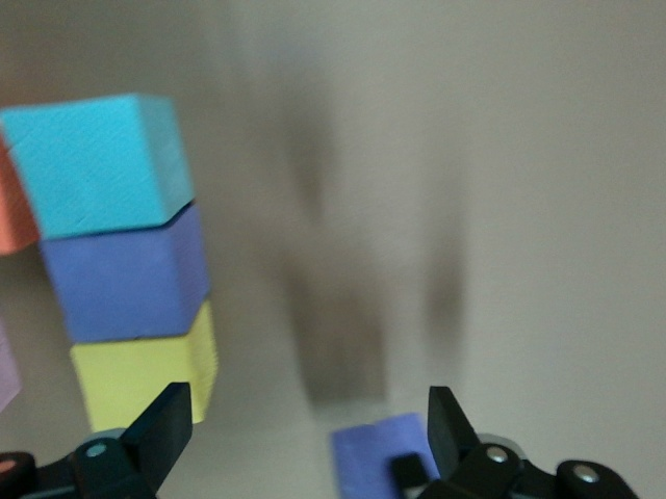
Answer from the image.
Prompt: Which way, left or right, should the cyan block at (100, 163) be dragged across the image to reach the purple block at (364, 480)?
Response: Right.

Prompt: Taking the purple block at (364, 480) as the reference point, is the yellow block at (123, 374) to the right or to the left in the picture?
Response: Left.

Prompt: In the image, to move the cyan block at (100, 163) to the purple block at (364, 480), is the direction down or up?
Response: Down.

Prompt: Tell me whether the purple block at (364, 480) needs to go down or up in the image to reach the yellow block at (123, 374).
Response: Up.

